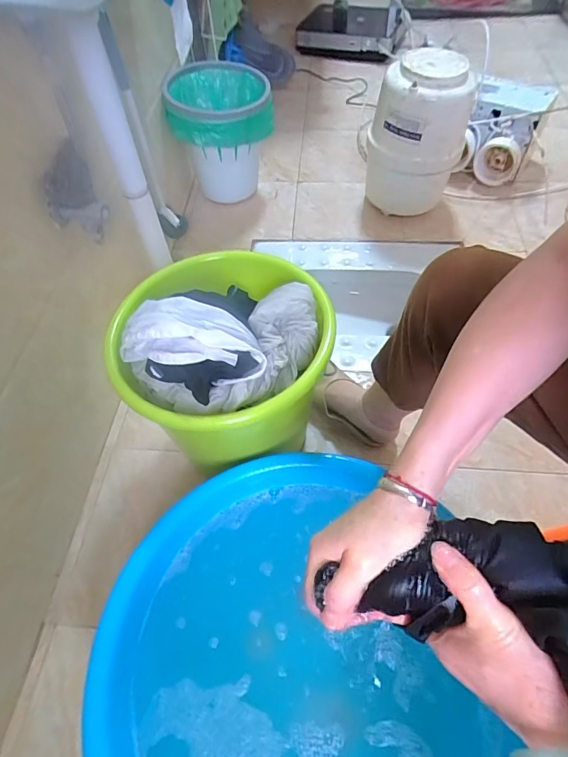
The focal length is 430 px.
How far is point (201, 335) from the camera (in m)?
0.516
